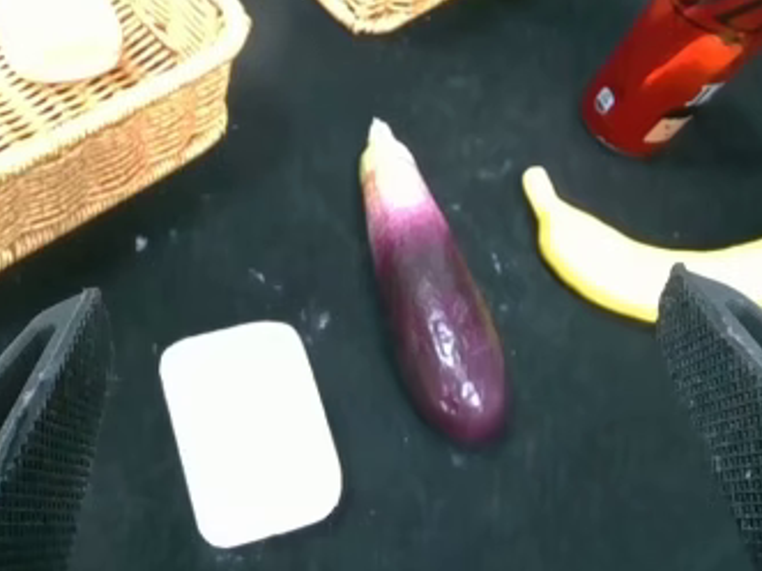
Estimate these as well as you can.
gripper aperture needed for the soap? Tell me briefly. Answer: Side to side, the width of the soap is about 2.4 inches.
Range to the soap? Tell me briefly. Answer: The soap sits 11.7 inches from the camera.
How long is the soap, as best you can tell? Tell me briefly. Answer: End to end, the soap spans about 3.4 inches.
